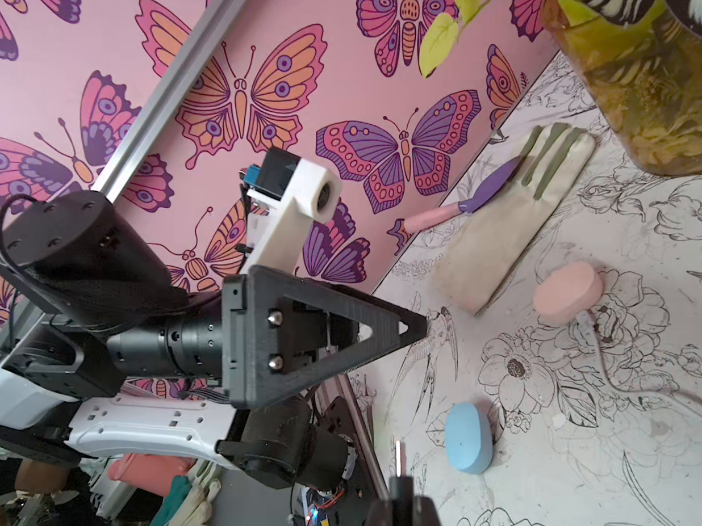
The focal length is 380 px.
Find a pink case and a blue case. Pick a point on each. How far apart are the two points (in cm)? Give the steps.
Pink case: pixel (568, 293), depth: about 34.1 cm
Blue case: pixel (473, 437), depth: about 34.0 cm
Offset across the image: about 14.6 cm
Depth offset = 34.1 - 34.0 = 0.1 cm
Total distance = sqrt(offset across the image^2 + depth offset^2) = sqrt(14.6^2 + 0.1^2) = 14.6 cm
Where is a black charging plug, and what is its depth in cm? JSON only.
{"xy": [398, 480], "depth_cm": 9.4}
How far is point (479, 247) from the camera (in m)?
0.486
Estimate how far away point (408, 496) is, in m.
0.091
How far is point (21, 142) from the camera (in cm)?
51.2
